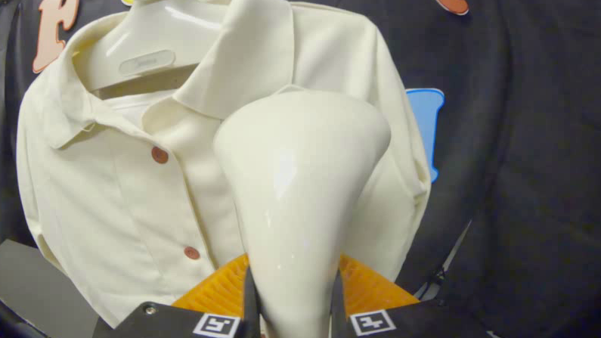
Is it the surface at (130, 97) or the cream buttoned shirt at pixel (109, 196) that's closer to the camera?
the surface at (130, 97)
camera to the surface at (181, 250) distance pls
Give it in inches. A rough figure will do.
7 inches
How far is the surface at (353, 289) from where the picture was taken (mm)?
96 millimetres
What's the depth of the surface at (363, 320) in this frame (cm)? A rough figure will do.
7 centimetres
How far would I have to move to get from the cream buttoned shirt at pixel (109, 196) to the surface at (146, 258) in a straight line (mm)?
75 millimetres
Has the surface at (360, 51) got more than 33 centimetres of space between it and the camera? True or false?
false
